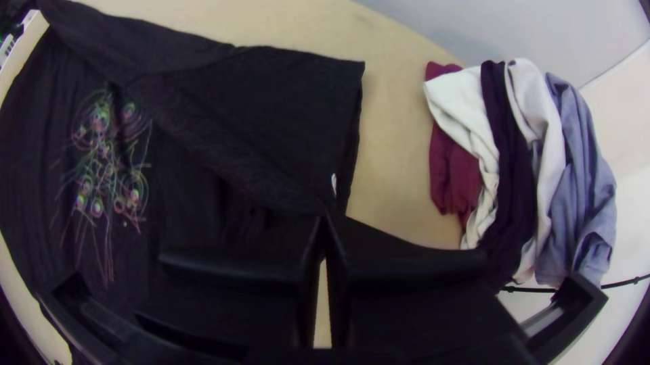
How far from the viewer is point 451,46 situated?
17.50 inches

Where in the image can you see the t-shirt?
(258, 122)

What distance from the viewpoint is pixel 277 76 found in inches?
8.77

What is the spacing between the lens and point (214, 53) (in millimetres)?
210

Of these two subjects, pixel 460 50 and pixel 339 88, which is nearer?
pixel 339 88

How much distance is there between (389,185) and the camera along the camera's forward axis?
0.235 metres

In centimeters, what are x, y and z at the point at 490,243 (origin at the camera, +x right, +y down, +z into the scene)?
(18.4, 9.9, 19.7)

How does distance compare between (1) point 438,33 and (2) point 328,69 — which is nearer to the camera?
(2) point 328,69

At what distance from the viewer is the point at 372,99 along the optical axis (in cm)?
26.1

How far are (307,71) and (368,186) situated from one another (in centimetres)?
13.5

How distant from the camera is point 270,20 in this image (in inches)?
10.07

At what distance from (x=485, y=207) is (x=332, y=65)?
23.7 cm

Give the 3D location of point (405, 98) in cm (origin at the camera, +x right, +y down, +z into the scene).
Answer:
(10.1, -7.2, 27.6)

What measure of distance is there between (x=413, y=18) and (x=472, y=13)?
136mm

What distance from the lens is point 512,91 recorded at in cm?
17.7

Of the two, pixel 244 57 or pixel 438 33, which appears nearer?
pixel 244 57

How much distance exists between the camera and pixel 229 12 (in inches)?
9.59

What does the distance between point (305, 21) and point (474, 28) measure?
38.1cm
